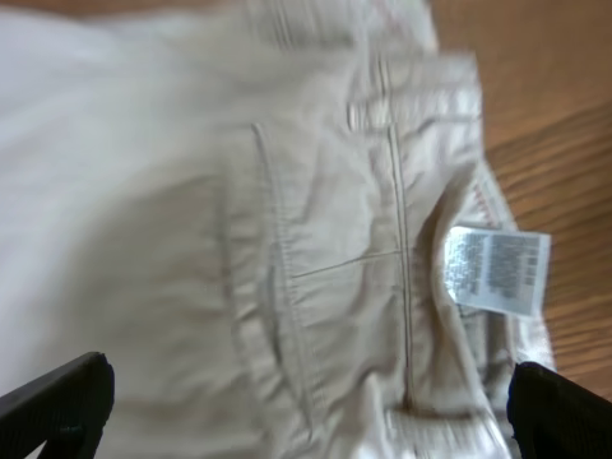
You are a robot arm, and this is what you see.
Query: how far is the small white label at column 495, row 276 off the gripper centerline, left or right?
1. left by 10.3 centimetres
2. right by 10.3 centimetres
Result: 2
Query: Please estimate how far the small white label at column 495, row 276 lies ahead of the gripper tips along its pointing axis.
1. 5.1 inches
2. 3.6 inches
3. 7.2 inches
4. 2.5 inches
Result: 1
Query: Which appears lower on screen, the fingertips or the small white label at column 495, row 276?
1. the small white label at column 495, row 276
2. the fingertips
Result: 2
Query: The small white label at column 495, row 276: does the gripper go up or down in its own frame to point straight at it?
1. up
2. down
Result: 2
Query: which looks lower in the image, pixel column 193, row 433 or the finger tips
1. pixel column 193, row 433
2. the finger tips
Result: 1
